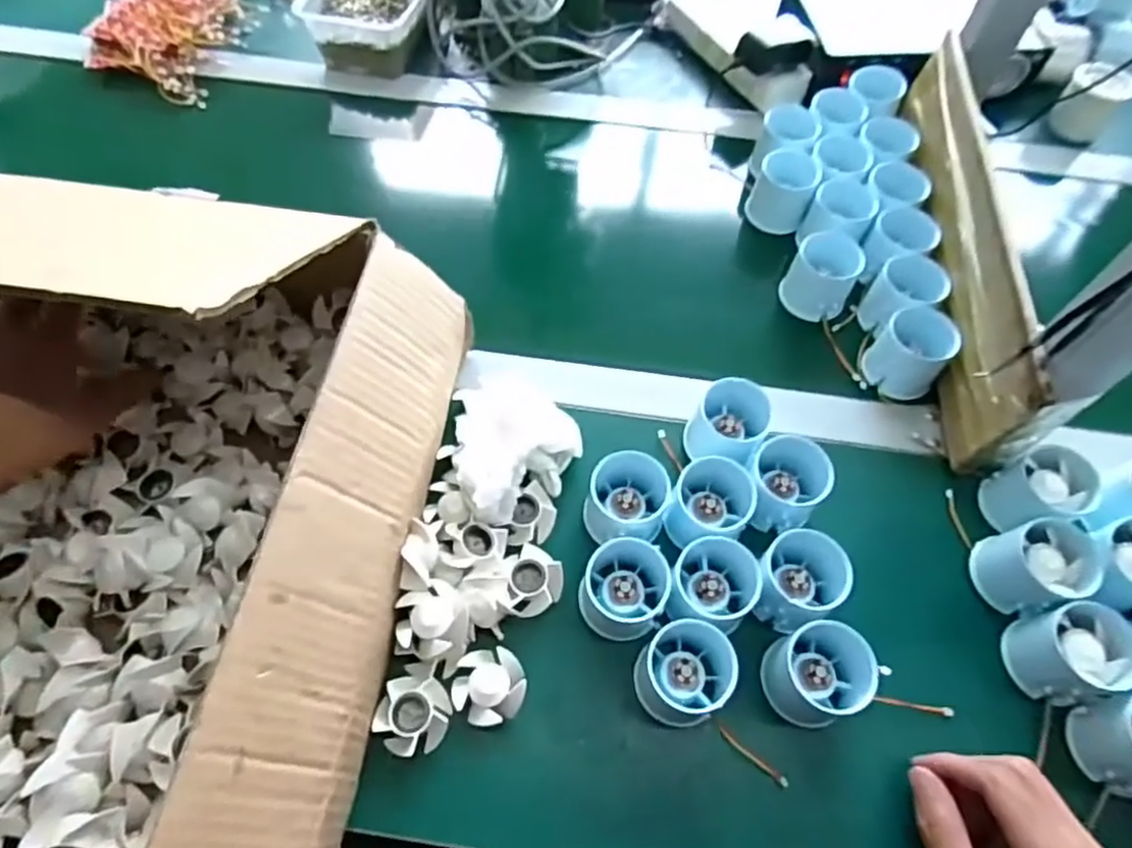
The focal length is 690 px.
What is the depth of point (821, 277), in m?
0.542
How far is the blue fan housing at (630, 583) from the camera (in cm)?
43.8
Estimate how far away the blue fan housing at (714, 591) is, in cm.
44.1
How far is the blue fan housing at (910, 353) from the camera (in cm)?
52.9
